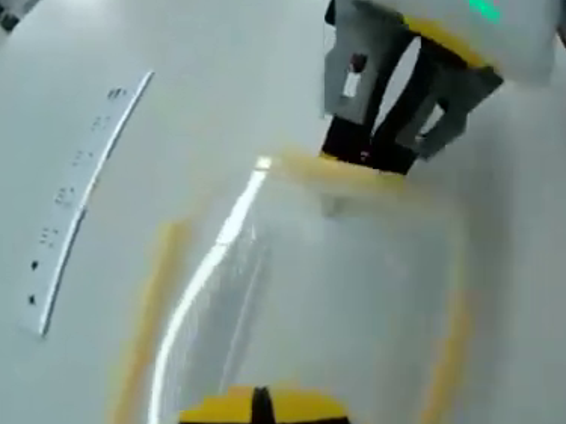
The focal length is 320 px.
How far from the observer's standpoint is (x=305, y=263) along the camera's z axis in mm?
215

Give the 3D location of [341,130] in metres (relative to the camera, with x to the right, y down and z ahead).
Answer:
(0.030, -0.041, 0.154)

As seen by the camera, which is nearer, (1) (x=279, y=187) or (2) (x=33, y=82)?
(1) (x=279, y=187)

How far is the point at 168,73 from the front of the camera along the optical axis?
0.31m

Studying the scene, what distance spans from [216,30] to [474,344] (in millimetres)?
400

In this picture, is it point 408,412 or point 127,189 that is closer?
point 408,412

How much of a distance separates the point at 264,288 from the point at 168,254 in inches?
3.07

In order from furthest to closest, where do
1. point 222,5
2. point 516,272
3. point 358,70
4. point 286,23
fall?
point 222,5
point 286,23
point 516,272
point 358,70

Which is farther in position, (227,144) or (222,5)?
(222,5)

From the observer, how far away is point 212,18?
1.122ft

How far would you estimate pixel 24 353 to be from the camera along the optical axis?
199mm

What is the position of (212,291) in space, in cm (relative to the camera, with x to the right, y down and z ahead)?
(-4.9, 5.5, 21.3)

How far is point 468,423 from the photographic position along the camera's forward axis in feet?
0.52

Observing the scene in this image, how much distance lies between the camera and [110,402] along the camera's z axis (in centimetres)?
18.3

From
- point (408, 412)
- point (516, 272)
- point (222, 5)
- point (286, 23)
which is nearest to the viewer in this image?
point (408, 412)

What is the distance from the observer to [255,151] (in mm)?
254

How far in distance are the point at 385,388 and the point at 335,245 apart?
104mm

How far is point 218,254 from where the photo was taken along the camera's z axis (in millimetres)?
223

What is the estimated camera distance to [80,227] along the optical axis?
0.24 m

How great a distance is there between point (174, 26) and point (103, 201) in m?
0.25

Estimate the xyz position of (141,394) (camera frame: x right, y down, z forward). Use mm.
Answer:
(-101, 130, 186)

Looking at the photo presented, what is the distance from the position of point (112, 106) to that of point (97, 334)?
0.769ft

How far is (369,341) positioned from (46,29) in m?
0.76
